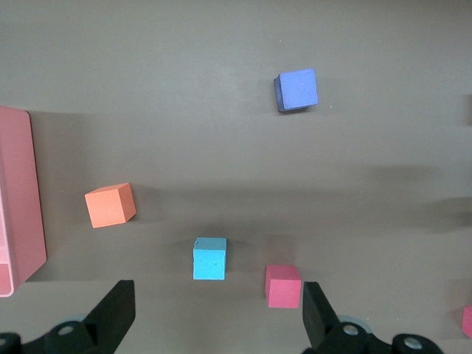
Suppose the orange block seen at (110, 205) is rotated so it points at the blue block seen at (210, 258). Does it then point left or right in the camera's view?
right

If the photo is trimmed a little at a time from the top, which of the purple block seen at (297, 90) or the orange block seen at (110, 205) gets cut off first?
the purple block

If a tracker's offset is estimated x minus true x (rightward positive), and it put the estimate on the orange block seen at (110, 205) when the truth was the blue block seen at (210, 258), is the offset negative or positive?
negative

